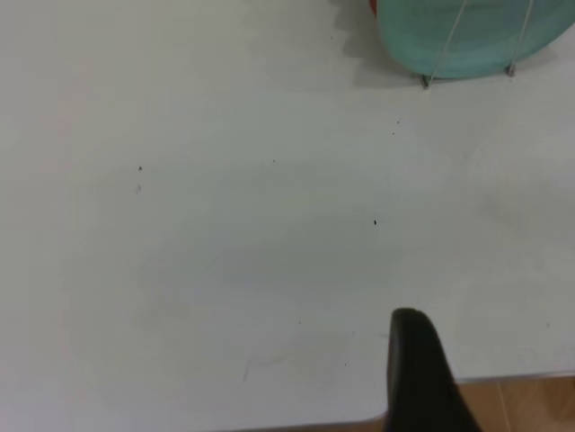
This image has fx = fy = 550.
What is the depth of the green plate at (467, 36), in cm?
50.7
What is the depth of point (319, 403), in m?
0.405
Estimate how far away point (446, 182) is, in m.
0.483
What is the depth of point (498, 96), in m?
0.522
